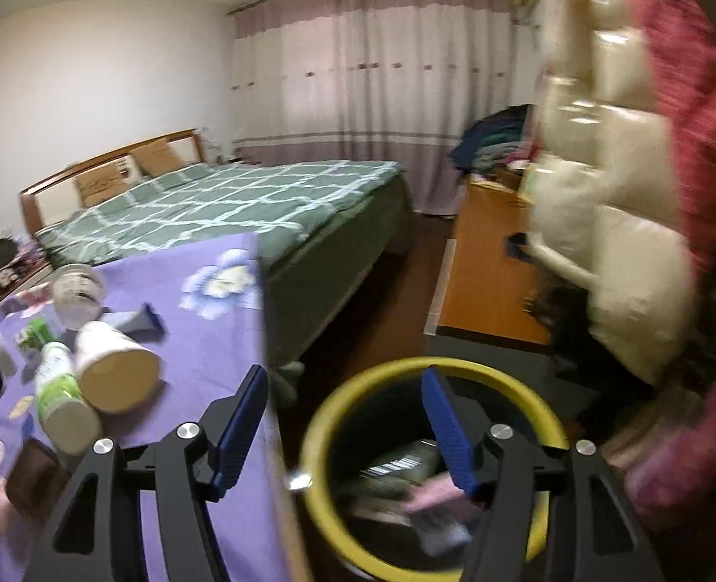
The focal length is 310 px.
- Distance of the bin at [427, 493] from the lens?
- roughly 0.27 m
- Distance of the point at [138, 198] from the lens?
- roughly 1.72 m
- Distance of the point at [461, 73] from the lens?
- roughly 2.06 m
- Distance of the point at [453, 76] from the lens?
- roughly 2.10 m
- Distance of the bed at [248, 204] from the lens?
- roughly 1.30 m
